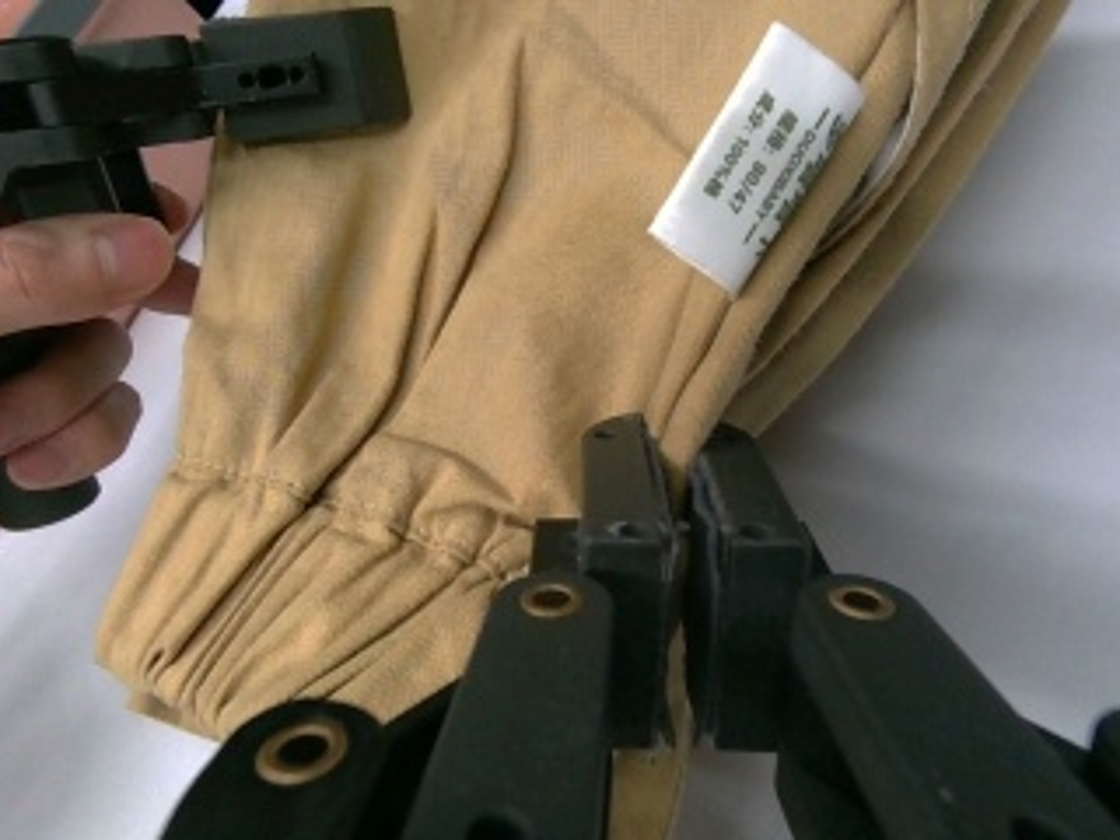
### After the wrist spins the camera 360 degrees about its viewing axis, where does the elastic hem appear, left or right?
left

### To put the elastic hem at the image centre by turning the camera, should the camera turn left or right?
left

